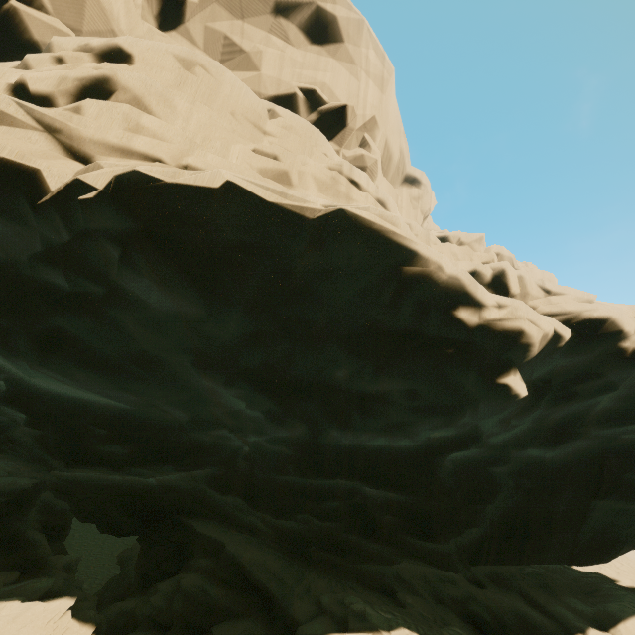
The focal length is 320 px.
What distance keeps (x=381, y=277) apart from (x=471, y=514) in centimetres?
802

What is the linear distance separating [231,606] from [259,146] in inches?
496

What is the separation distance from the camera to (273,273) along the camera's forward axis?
558 cm

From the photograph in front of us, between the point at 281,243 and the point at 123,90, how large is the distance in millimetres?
4830

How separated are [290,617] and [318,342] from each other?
7.69m

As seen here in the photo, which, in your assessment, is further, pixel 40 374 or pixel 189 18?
pixel 189 18

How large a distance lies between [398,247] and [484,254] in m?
8.96

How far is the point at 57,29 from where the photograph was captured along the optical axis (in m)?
12.9

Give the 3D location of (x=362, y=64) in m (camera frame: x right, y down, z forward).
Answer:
(2.83, -15.84, 19.92)

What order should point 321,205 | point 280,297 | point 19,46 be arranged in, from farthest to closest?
point 19,46 → point 280,297 → point 321,205

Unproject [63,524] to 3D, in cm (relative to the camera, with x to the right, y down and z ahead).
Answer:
(-820, 669, 1027)

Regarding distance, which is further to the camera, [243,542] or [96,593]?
[96,593]

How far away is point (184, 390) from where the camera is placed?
7.72 m

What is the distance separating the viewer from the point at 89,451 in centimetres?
932

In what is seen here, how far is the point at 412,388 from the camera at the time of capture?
273 inches

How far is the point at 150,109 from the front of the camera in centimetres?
665

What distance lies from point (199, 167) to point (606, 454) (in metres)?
14.3

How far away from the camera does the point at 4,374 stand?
8539 mm

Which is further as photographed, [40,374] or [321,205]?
[40,374]

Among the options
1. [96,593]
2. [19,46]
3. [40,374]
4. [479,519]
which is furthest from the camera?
[96,593]

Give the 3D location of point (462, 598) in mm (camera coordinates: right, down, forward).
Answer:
(4979, 9635, 10875)

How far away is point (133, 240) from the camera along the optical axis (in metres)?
4.83

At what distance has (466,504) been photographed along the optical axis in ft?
30.2
